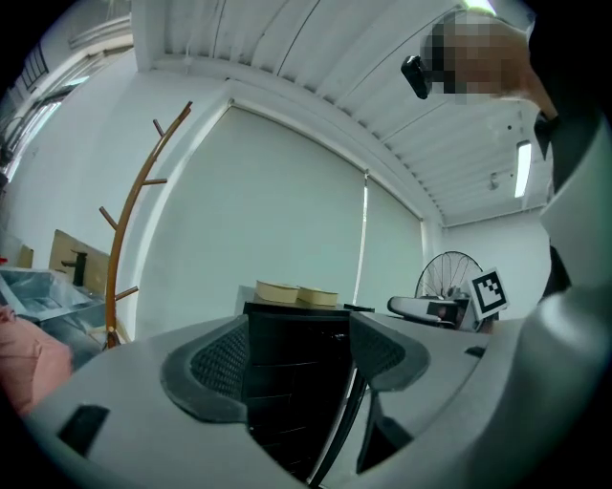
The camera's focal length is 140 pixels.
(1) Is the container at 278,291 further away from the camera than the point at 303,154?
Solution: No.
